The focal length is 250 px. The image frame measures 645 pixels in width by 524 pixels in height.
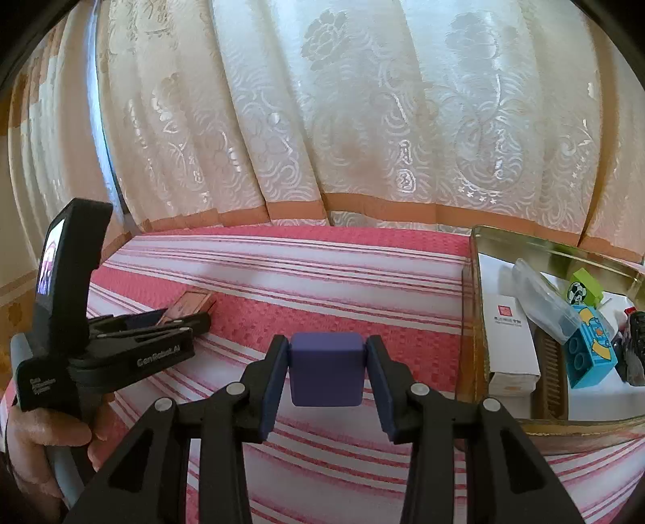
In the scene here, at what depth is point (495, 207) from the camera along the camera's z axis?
26.4 centimetres

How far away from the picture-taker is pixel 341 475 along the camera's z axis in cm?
10.7

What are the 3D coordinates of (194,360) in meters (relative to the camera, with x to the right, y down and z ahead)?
(-0.113, 0.071, 0.183)

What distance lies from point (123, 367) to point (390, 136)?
31.7 centimetres

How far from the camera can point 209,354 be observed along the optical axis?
18.8 centimetres

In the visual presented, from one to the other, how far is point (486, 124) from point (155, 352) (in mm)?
369

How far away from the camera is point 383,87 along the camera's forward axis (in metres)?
0.205

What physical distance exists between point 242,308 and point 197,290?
78 millimetres

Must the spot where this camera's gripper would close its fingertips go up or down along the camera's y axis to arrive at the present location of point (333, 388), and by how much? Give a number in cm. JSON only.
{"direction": "down", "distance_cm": 2.0}

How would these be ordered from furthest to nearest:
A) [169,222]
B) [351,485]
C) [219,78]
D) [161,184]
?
1. [169,222]
2. [161,184]
3. [219,78]
4. [351,485]

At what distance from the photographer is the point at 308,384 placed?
0.117 m

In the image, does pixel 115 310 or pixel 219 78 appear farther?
pixel 115 310

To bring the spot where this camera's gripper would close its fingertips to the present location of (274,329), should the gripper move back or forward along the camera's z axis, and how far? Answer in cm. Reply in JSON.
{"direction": "forward", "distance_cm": 7.6}

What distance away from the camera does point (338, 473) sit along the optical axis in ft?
0.356

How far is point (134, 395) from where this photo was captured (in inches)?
5.89

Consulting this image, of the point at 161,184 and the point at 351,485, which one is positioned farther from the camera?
the point at 161,184

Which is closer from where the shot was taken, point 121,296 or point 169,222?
point 121,296

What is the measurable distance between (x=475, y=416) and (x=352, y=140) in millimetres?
308

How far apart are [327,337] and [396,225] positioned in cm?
24.7

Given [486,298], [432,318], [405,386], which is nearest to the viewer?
[405,386]

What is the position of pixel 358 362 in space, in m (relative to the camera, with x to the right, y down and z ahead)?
(0.016, 0.041, 0.113)

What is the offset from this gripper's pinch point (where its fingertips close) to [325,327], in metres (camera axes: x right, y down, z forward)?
(-0.001, 0.005, 0.073)

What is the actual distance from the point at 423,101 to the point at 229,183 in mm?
290

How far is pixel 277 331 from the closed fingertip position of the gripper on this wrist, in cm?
8.6

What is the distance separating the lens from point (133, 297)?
0.268m

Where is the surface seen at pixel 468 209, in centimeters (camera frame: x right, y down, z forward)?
(19.2, -9.2, 28.3)

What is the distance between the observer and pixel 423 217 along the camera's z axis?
0.999 ft
